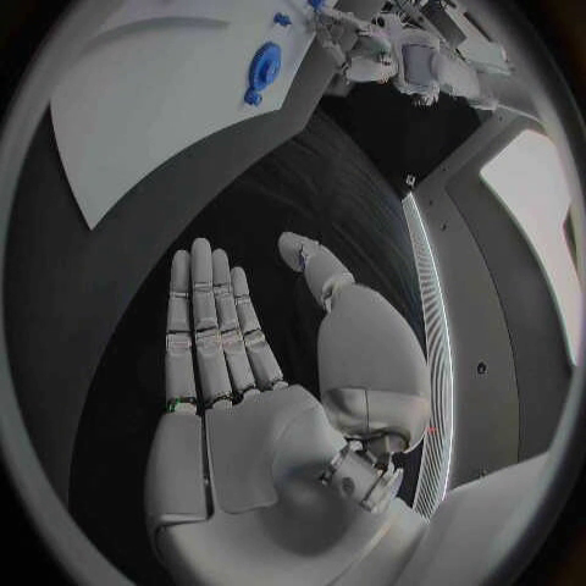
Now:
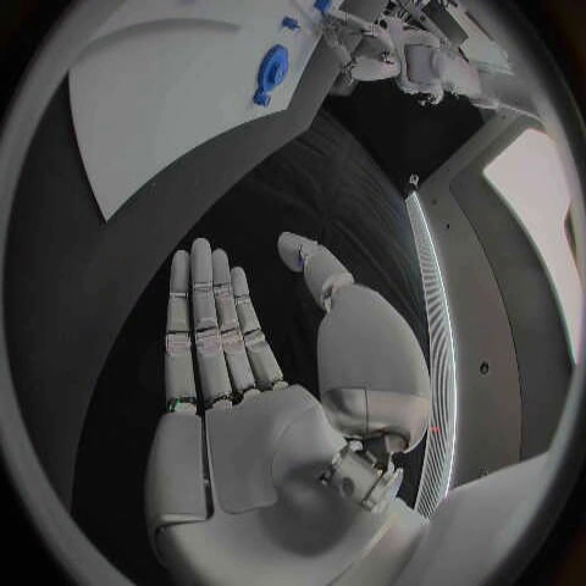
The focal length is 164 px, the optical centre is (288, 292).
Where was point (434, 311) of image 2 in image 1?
[430, 311]
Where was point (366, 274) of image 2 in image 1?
[366, 274]
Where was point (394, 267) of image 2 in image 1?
[391, 268]
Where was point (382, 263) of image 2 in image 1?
[378, 263]
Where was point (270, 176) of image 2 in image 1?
[266, 176]
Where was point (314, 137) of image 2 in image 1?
[309, 137]
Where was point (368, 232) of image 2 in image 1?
[364, 233]
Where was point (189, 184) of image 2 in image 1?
[181, 185]
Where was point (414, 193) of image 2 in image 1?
[410, 194]
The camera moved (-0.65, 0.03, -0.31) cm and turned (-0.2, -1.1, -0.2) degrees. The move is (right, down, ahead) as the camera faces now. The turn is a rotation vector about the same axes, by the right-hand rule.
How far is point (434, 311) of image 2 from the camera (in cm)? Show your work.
In image 1: (430, 311)
Lens distortion: too large to triangulate
Estimated depth ≈ 127.8 cm
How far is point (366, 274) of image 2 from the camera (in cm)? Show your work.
In image 1: (366, 274)
Lens distortion: too large to triangulate
Estimated depth ≈ 94.3 cm
